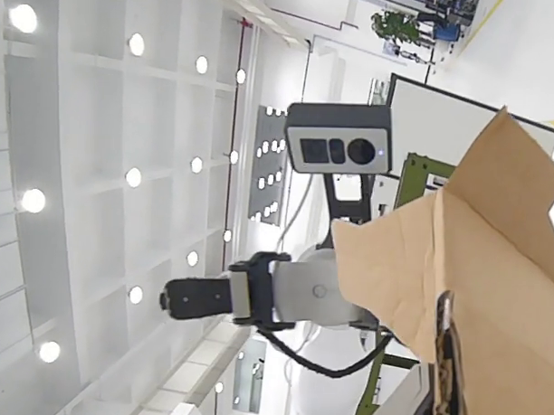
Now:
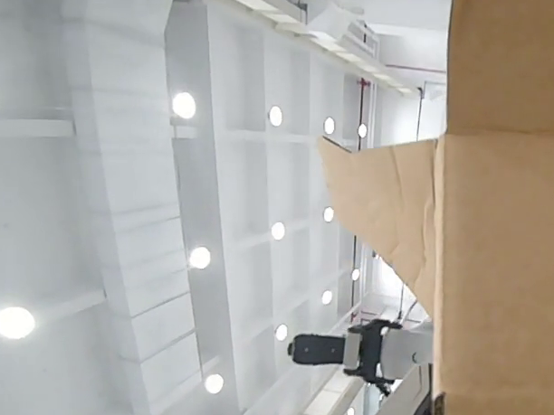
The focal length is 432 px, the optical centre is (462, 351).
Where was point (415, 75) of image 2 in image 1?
[303, 25]
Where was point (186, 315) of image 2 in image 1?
[13, 268]
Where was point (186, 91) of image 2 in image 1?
[28, 3]
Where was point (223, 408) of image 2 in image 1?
[60, 380]
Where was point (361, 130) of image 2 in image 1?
[239, 76]
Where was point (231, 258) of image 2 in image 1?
[72, 204]
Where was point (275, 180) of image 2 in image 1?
[133, 118]
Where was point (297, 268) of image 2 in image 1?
[157, 222]
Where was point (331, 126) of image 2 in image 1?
[204, 66]
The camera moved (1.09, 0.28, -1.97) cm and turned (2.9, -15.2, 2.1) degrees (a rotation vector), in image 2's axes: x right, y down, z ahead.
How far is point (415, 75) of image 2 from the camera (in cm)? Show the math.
In image 1: (303, 25)
Lens distortion: too large to triangulate
Depth ≈ 627.9 cm
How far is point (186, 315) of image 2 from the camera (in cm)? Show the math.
In image 1: (13, 268)
Lens distortion: too large to triangulate
Depth ≈ 463.3 cm
